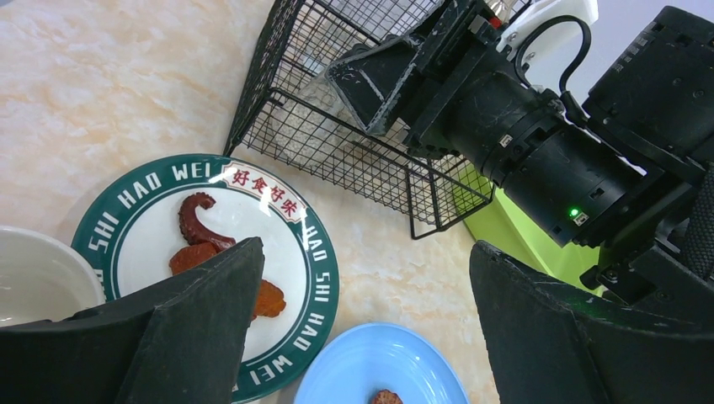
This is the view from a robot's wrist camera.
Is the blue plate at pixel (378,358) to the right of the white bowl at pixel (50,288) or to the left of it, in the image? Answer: Right
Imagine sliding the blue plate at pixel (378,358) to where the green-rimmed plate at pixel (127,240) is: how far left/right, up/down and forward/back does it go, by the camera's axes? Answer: Left: 7 inches, then up: 5 inches, then back: 3 inches
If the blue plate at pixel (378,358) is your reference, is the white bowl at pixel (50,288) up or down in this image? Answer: Up
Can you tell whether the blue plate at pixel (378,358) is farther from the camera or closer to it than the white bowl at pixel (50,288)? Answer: Farther
